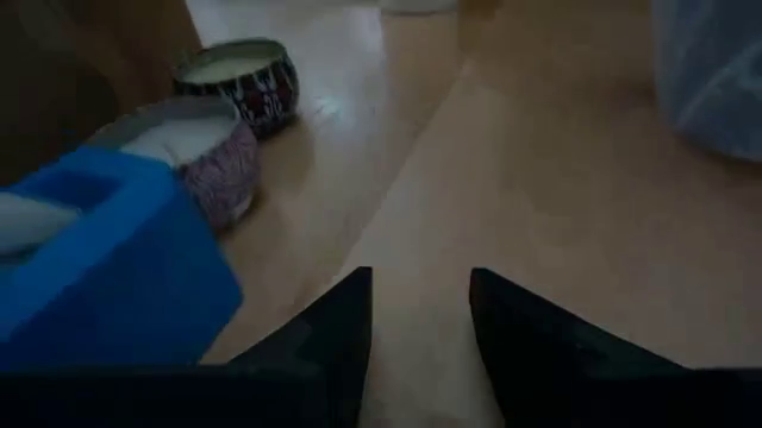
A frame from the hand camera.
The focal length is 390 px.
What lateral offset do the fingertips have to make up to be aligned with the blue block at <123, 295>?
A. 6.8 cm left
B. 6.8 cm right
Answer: A. 6.8 cm left
